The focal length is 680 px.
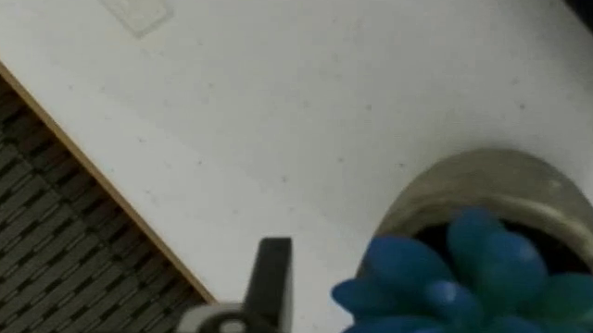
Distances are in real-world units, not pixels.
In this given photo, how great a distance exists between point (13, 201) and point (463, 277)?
0.26 meters

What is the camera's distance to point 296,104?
7.94 inches

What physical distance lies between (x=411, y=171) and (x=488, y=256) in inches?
2.67

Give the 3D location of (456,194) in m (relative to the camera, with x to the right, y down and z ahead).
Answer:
(0.036, 0.006, 0.149)

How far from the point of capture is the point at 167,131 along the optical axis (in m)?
0.22

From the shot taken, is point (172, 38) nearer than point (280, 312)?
No

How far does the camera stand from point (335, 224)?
213mm

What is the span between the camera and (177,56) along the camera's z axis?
208mm

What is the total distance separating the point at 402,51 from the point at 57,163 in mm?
208

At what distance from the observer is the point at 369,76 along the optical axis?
0.19 meters

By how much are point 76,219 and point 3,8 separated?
0.457 feet

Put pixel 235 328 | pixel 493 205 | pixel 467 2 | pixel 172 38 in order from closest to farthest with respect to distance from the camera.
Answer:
pixel 235 328, pixel 493 205, pixel 467 2, pixel 172 38

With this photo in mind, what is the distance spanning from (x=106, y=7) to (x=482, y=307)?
5.55 inches

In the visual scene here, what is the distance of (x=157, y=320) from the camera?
34.3 cm

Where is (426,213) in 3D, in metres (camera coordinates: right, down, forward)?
(0.029, 0.011, 0.150)

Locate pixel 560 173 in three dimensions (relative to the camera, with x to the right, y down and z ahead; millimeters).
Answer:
(72, 2, 180)

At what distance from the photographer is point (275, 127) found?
0.21 metres

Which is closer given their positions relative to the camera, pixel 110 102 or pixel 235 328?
pixel 235 328

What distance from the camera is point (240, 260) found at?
230 mm

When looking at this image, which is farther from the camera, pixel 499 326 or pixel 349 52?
pixel 349 52

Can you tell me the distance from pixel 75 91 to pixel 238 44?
0.06 meters

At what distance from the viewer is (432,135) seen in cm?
19.2

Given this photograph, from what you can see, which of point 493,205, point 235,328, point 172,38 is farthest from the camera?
point 172,38
